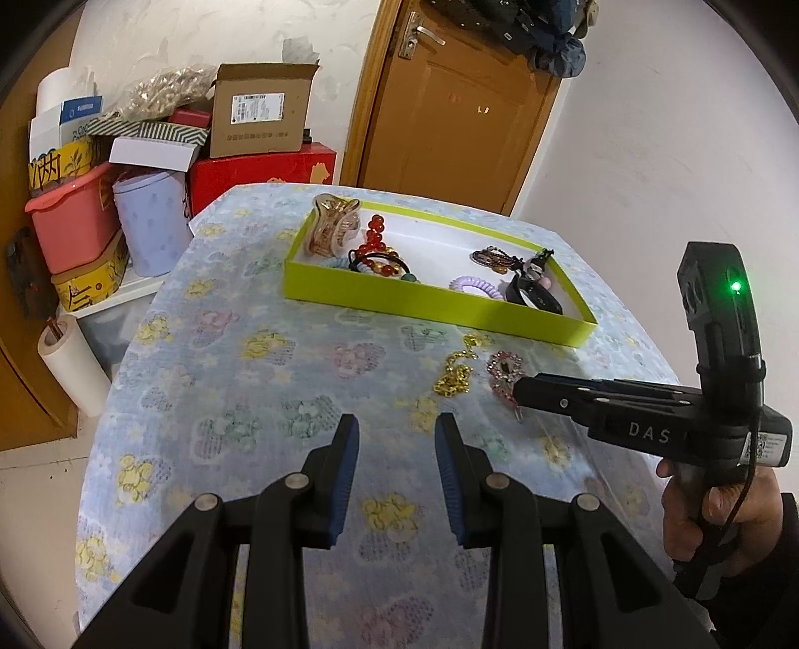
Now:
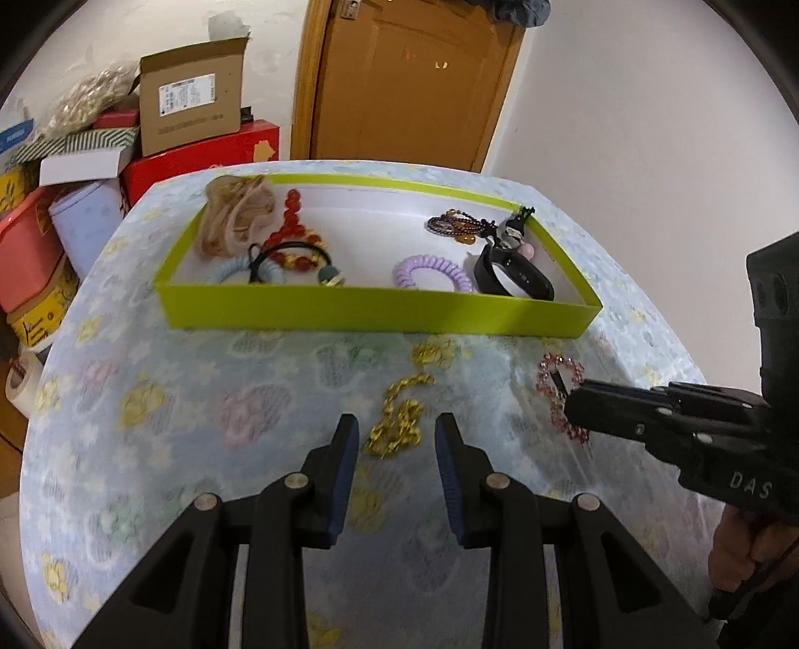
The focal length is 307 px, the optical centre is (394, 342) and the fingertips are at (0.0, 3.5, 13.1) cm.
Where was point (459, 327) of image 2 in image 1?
[493, 327]
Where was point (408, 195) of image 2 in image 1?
[458, 232]
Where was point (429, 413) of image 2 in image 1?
[474, 375]
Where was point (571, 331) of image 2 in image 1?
[573, 341]
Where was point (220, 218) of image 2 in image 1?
[326, 226]
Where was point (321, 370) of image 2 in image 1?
[404, 339]
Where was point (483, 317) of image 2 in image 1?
[510, 321]
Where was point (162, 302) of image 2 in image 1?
[283, 276]
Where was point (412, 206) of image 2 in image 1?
[461, 241]
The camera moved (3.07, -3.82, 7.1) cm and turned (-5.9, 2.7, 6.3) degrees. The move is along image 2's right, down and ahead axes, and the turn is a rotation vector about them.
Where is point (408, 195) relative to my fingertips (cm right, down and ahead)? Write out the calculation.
Match in image 1: (458, 232)
Lens distortion: too large to triangulate
Estimated depth ≈ 25.3 cm
Right of the camera ≈ 1.2 cm
Down from the camera ≈ -13.1 cm
From the fingertips = (right, down, depth) - fingertips = (1.2, -13.1, 25.3) - (0.0, 3.5, 13.1) = (1.2, -16.6, 12.2) cm
If I closed now, would that point be between the fingertips? no
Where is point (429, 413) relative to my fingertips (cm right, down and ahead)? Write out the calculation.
Match in image 1: (474, 375)
Lens distortion: small
Corrected for the turn = (474, 375) rotated by (5.9, -2.7, -6.3) degrees = (460, 335)
Disparity in y = 335 - 413 = -78 px
Pixels from centre = 335 - 342 = -7 px
Depth = (focal length · move down - pixels from centre · move ahead) / disparity = (307 · (-3.82) - (-7) · 7.1) / (-78) = (-1172.74 - (-49.7)) / (-78) = -1123.04 / (-78) = 14.4 cm
Right of the camera = (x - centre x) · depth / focal length = (429 - 394) · 14.4 / 307 = 1.6 cm
Down from the camera = (y - centre y) · depth / focal length = (413 - 342) · 14.4 / 307 = 3.3 cm
From the fingertips = (right, down, depth) - fingertips = (1.6, 3.3, 14.4) - (0.0, 3.5, 13.1) = (1.6, -0.2, 1.3) cm
If I closed now, would that point be between the fingertips? maybe
